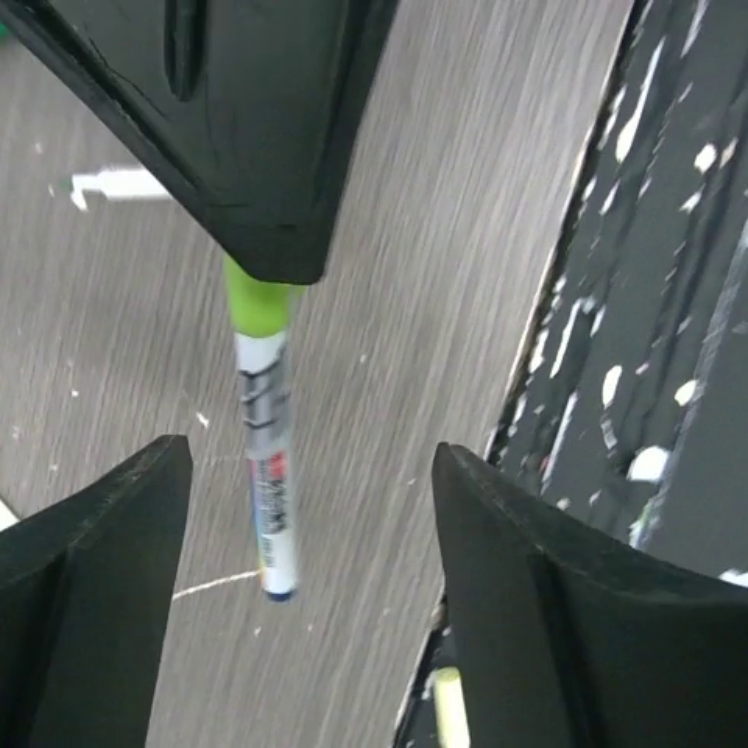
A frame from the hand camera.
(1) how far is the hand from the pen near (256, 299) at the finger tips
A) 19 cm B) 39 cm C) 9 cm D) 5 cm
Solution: D)
